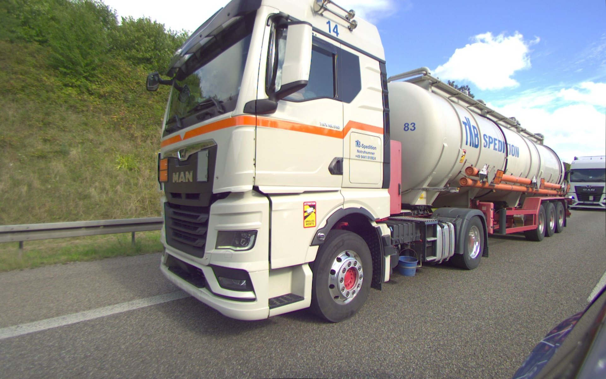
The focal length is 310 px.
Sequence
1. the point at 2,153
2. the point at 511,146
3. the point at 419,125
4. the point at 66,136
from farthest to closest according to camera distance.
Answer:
1. the point at 66,136
2. the point at 2,153
3. the point at 511,146
4. the point at 419,125

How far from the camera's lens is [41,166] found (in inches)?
431

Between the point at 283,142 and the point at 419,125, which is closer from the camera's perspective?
the point at 283,142

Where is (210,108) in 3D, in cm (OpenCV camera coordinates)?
(-94, -80, 333)

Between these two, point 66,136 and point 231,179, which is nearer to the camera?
point 231,179

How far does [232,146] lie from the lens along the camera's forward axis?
2944 millimetres

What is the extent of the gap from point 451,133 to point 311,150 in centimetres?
356

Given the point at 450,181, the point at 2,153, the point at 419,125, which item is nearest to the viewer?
the point at 419,125

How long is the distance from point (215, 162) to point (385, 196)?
7.00 feet

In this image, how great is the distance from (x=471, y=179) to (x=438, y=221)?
157 centimetres

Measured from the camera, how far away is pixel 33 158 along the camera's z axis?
11.1 meters

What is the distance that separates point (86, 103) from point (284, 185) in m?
16.4

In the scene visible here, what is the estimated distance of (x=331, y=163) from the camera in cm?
332

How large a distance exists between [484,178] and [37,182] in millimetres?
12630

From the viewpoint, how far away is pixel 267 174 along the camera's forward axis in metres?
2.86

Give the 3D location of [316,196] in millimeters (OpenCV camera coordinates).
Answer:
(175, 102, 3180)

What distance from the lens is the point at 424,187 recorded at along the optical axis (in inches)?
225

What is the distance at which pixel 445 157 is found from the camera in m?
5.54

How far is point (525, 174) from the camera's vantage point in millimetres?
8704

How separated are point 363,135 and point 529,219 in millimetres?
7771

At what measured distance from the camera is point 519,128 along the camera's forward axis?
396 inches

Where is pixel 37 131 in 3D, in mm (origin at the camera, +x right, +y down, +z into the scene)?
(-10339, -2059, 12396)

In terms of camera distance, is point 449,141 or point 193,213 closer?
point 193,213
